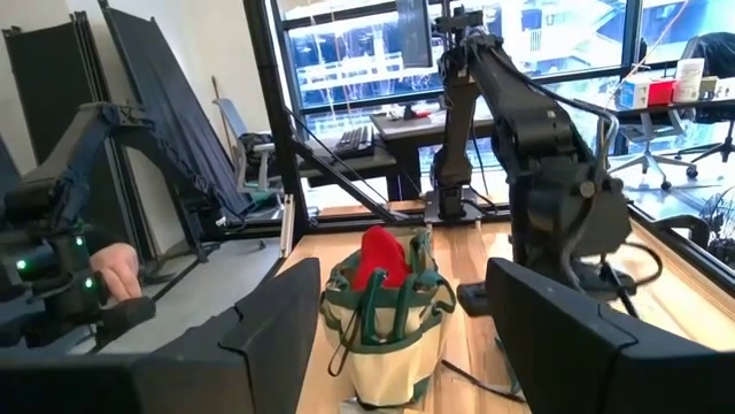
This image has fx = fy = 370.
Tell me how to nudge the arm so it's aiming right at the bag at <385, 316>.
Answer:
0.1 centimeters left, then 17.5 centimeters down
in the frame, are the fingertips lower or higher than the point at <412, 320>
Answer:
higher
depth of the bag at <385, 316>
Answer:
approx. 36.6 centimeters
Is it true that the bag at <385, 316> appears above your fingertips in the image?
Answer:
no
